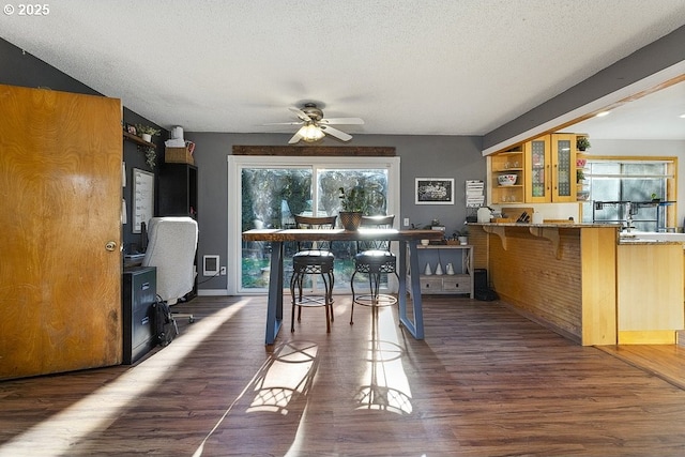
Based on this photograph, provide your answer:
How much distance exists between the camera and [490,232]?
190 inches

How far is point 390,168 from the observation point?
510 cm

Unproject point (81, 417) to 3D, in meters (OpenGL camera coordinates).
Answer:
(-1.39, -1.01, -1.86)

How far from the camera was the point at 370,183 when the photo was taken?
16.9 feet

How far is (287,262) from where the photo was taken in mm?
5117

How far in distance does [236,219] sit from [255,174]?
71 cm

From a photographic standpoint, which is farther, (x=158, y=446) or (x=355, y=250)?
(x=355, y=250)

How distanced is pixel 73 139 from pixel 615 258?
429 centimetres

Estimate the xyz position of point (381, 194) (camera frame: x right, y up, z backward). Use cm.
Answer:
(58, 51, -514)

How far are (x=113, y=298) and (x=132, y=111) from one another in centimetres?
256

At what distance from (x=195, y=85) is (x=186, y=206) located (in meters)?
1.78

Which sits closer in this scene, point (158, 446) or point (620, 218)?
point (158, 446)

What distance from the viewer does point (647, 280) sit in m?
2.96

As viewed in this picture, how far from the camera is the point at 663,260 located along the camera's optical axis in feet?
9.66

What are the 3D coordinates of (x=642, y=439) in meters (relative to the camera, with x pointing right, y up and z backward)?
(1.45, -1.02, -1.68)

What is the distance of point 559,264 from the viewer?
329 centimetres

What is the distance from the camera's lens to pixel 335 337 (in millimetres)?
3131

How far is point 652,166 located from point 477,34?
511 centimetres

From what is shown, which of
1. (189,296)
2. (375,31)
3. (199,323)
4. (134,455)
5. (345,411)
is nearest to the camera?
(134,455)

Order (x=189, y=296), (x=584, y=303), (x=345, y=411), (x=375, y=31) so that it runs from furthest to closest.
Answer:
(x=189, y=296), (x=584, y=303), (x=375, y=31), (x=345, y=411)

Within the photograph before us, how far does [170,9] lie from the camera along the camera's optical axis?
2.09 m

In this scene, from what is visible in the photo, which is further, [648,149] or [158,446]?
[648,149]

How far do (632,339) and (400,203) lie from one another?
9.78ft
